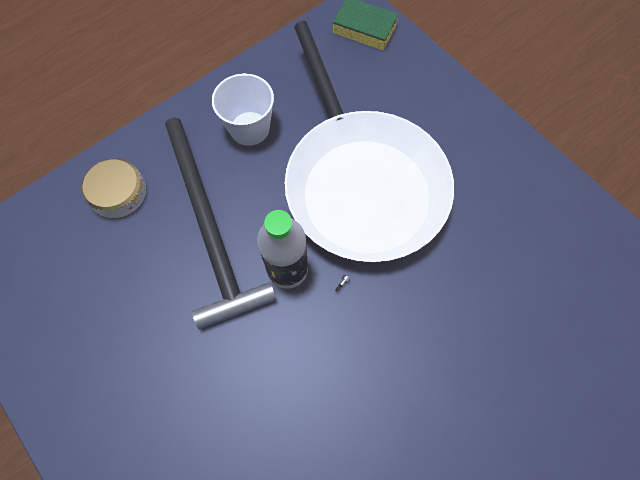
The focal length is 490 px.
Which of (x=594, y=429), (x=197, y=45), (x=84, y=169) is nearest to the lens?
(x=594, y=429)

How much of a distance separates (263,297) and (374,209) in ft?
0.688

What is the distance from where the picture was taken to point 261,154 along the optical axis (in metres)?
0.769

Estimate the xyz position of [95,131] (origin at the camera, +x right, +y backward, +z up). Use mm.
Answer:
(-680, -1497, 329)

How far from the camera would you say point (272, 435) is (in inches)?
24.44

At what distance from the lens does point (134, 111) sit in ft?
4.996

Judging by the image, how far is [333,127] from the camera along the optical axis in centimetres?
74.6

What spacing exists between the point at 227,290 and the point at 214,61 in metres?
1.150

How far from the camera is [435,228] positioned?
2.234 feet

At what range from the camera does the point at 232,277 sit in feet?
2.212

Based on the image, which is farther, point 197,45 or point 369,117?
point 197,45

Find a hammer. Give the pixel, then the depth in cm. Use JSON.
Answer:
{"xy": [213, 242], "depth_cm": 68.8}

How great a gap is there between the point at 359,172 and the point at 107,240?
15.14 inches

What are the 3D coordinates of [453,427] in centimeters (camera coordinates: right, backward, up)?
(16.9, -62.4, -23.7)

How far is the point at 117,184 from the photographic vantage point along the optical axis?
2.331 ft

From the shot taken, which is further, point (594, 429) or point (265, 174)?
point (265, 174)

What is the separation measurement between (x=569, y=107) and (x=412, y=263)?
1.131 meters

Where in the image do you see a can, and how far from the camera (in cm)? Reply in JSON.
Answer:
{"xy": [113, 188], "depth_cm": 70.8}

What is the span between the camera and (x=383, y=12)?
837 millimetres
